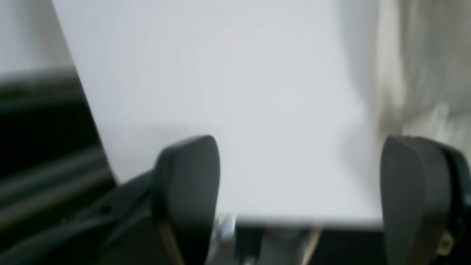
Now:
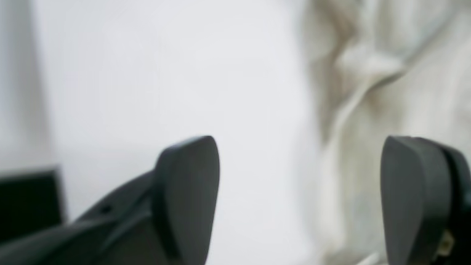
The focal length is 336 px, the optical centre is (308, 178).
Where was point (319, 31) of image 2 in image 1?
out of view
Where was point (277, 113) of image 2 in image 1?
out of view
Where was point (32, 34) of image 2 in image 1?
out of view
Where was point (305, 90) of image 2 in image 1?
out of view
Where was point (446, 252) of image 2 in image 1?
on the gripper
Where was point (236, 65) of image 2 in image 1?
out of view
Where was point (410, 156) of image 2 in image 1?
on the gripper
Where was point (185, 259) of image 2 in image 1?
on the gripper
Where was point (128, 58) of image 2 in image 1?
out of view
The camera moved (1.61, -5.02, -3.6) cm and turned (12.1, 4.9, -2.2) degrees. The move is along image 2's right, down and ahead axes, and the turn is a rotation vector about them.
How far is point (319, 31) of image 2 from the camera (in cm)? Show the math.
Match in image 1: out of view, so can't triangulate
Depth: about 23.2 cm
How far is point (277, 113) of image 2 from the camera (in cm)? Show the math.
Match in image 1: out of view, so can't triangulate
Depth: about 25.0 cm
